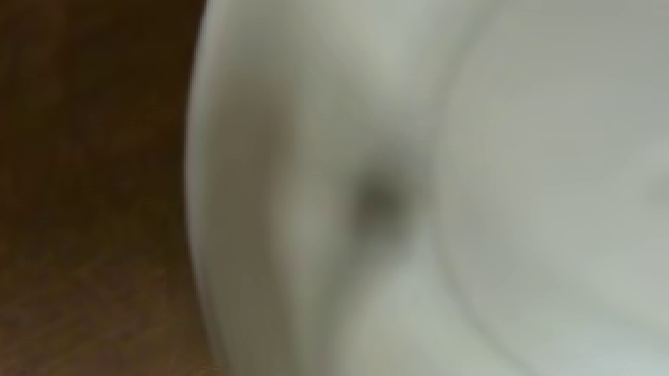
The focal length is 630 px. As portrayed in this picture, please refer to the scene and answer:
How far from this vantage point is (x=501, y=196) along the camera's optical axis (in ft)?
0.471

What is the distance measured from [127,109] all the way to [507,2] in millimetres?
86

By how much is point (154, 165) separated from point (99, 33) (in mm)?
30

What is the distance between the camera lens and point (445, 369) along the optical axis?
143mm

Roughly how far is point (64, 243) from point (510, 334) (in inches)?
4.08

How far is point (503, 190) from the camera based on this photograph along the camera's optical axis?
0.470 ft

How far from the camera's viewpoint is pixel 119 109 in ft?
0.463

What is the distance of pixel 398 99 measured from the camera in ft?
0.449

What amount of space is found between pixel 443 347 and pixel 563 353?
3.1 centimetres

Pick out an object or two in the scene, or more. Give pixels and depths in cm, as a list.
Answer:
- white dish (619, 163): 14.2 cm

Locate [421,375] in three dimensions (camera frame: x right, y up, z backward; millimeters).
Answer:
(20, -42, -139)

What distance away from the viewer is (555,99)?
141 millimetres

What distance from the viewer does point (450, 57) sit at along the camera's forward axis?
139 millimetres

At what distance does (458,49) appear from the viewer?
139mm

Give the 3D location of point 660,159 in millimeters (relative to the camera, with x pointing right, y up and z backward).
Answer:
(77, 7, -142)
